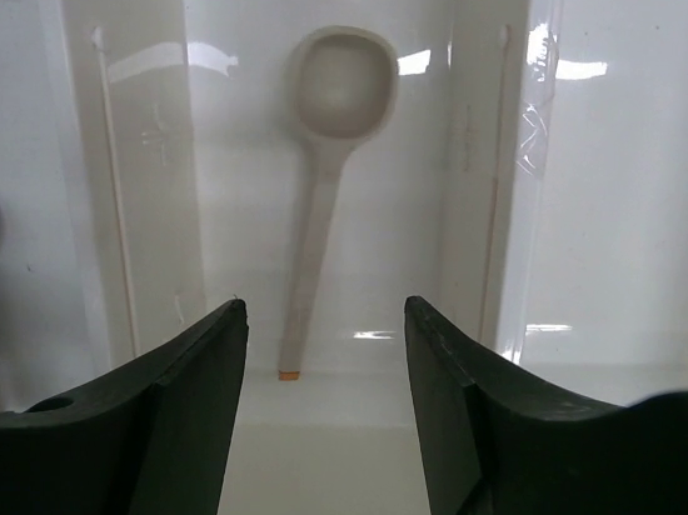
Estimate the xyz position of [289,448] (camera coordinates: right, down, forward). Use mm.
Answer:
(-29, 103, 268)

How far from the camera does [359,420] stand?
0.277m

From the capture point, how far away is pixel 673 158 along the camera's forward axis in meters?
0.234

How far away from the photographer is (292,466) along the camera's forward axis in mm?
258

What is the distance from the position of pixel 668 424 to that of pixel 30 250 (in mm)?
287

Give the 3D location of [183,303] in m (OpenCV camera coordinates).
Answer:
(-0.074, 0.021, 0.227)

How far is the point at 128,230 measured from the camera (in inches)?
6.84

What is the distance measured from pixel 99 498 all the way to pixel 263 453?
0.218m

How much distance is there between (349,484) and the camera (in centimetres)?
24.9

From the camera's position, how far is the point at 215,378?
0.363 ft

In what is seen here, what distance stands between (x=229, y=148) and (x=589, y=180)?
0.174 m

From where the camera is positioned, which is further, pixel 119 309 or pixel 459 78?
pixel 459 78

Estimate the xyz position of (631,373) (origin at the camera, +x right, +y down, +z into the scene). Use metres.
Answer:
(0.157, 0.063, 0.270)

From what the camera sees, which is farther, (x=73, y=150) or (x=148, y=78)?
(x=148, y=78)

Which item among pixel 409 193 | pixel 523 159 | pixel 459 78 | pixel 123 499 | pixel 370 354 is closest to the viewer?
pixel 123 499

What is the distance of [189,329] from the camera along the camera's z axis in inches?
4.58

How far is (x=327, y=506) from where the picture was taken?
23.6 centimetres

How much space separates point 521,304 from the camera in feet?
0.514

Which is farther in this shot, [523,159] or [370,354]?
[370,354]

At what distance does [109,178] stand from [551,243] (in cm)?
20.1

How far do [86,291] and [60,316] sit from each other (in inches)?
4.88

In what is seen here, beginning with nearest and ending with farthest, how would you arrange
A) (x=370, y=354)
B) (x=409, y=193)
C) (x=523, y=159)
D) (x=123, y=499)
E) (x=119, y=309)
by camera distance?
(x=123, y=499), (x=523, y=159), (x=119, y=309), (x=409, y=193), (x=370, y=354)

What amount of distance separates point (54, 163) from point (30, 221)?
0.034m
